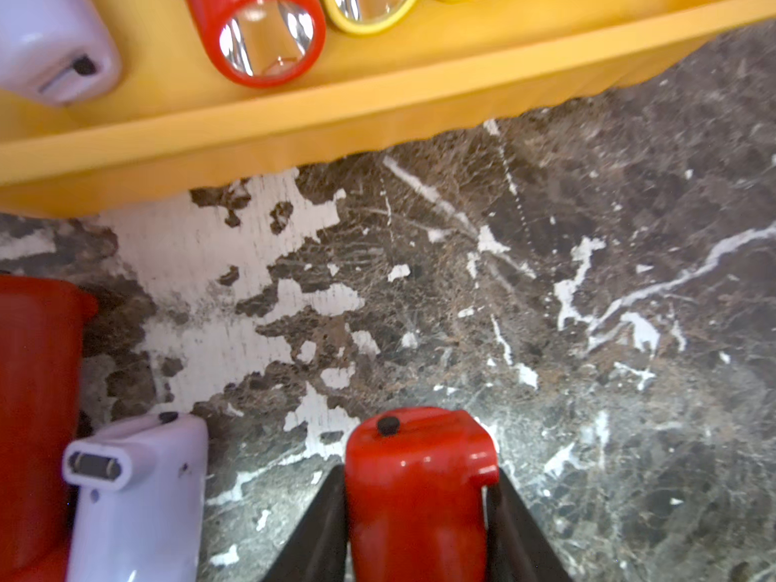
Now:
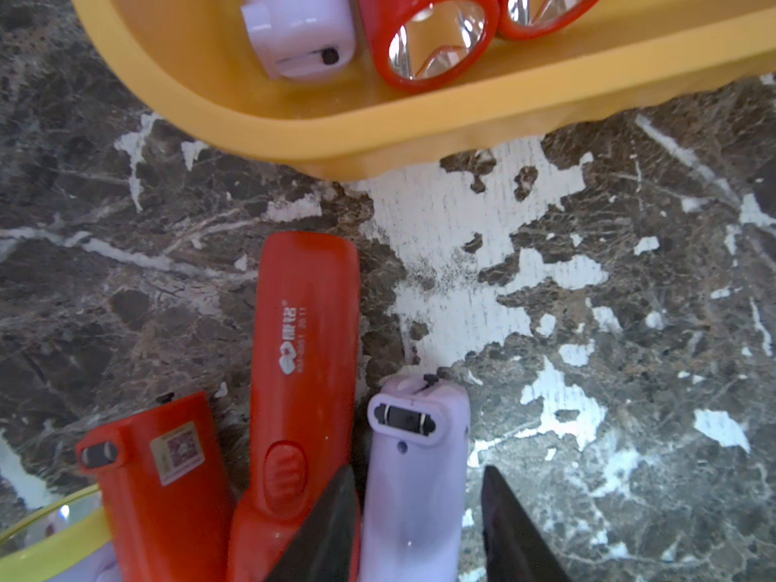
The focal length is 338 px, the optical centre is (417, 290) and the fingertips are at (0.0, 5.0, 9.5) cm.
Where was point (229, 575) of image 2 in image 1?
out of view
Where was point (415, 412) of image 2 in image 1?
[104, 457]
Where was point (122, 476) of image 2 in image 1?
out of view
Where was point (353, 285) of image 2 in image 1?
[65, 327]
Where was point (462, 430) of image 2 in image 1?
[175, 468]
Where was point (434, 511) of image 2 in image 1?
[130, 558]
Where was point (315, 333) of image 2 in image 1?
out of view
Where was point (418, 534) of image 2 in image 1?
out of view
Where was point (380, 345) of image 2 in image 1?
[128, 385]
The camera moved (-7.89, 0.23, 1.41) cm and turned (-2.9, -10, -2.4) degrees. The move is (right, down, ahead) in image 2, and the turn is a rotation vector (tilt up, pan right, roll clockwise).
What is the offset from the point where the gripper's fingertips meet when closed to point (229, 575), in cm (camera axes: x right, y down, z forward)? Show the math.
In image 1: out of view, so can't triangulate
Estimated depth ≈ 11.0 cm
Right of the camera ≈ -6.1 cm
Down from the camera ≈ 8.7 cm
From the fingertips = (right, down, depth) − fingertips = (-6.1, 8.7, 11.0) − (0.0, 5.0, 9.5) = (-6.1, 3.7, 1.5) cm
Between the fingers? no
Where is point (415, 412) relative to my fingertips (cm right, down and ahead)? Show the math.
In image 1: (104, 457)
Lens distortion: small
With the camera's turn undone = (104, 457) rotated by (2.9, 10, 2.4) degrees = (199, 407)
Parallax in x = 199 − 415 = -216 px
Pixels from centre = 199 − 417 = -218 px
Depth = (focal length × move right − pixels from centre × move ahead) ÷ parallax = (338 × (-7.89) − (-218) × 1.41) ÷ (-216) = (-2666.82 − (-307.38)) ÷ (-216) = -2359.44 ÷ (-216) = 10.9 cm
Right of the camera ≈ -0.1 cm
Down from the camera ≈ 3.7 cm
From the fingertips = (right, down, depth) − fingertips = (-0.1, 3.7, 10.9) − (0.0, 5.0, 9.5) = (-0.1, -1.3, 1.4) cm
Between the fingers? no
